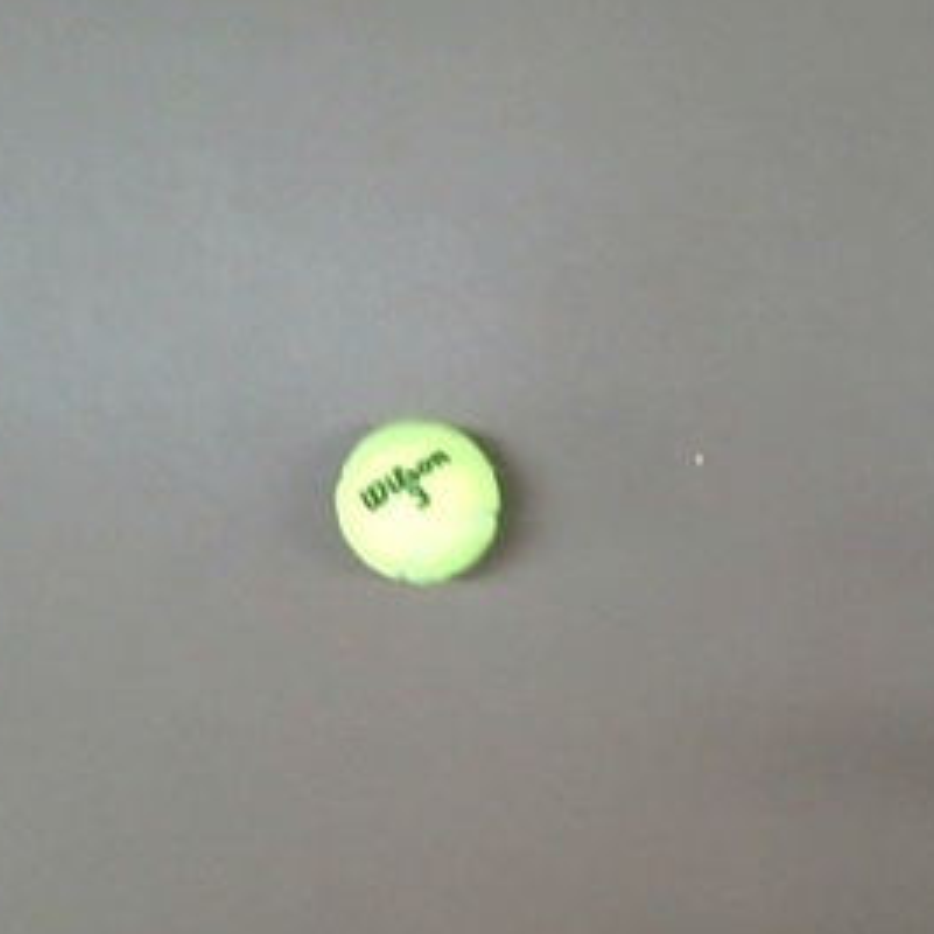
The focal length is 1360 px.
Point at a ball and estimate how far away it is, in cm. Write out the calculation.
Pixel: (418, 484)
Endpoints: (337, 501), (498, 501)
Span in pixels = 498 − 337 = 161 px
Real span ≈ 6.7 cm
Distance from the camera = focal length × real span / span in pixels = 1360 × 6.7 / 161 = 56.6 cm
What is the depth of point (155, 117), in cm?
60.2
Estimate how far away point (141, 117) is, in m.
0.602
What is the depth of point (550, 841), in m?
0.639
